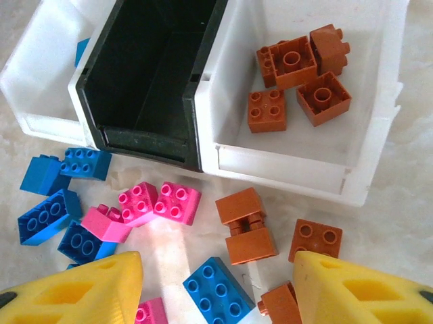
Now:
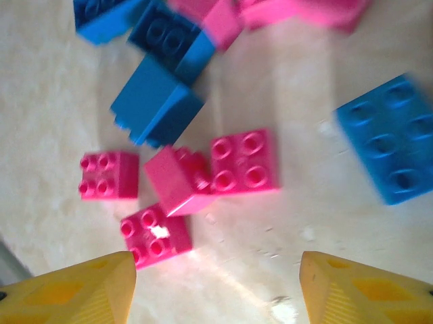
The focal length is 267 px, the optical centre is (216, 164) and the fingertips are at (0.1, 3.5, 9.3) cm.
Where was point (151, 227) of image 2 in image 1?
out of view
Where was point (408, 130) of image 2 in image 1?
[217, 292]
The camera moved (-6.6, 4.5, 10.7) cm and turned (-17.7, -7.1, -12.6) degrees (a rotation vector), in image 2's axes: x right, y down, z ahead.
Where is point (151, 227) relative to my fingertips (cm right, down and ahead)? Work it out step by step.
Same point in image 1: out of view, so can't triangulate
Estimated depth ≈ 14.6 cm
Right of the camera = (x - centre x) × depth / focal length = (151 - 216) × 14.6 / 267 = -3.6 cm
Down from the camera = (y - centre y) × depth / focal length = (227 - 164) × 14.6 / 267 = 3.4 cm
Offset = (right, down, depth) - fingertips = (-3.6, 3.4, 14.6) - (0.1, 3.5, 9.3) = (-3.7, -0.1, 5.3) cm
Would the fingertips close on that exact spot? no
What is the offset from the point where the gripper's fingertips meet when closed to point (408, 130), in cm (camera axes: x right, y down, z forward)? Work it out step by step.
Same point in image 1: (217, 292)
Lens distortion: small
With the camera's turn undone = (217, 292) rotated by (17.7, 7.1, 12.6) degrees = (232, 203)
Disparity in x = 232 - 408 = -176 px
Pixels from centre = 232 - 216 = 16 px
Depth = (focal length × move right - pixels from centre × move ahead) / disparity = (267 × (-6.6) - 16 × 10.7) / (-176) = (-1762.2 - 171.2) / (-176) = -1933.4 / (-176) = 11.0 cm
Right of the camera = (x - centre x) × depth / focal length = (408 - 216) × 11.0 / 267 = 7.9 cm
Down from the camera = (y - centre y) × depth / focal length = (130 - 164) × 11.0 / 267 = -1.4 cm
Offset = (right, down, depth) - fingertips = (7.9, -1.4, 11.0) - (0.1, 3.5, 9.3) = (7.8, -4.9, 1.7) cm
Would the fingertips close on that exact spot? no
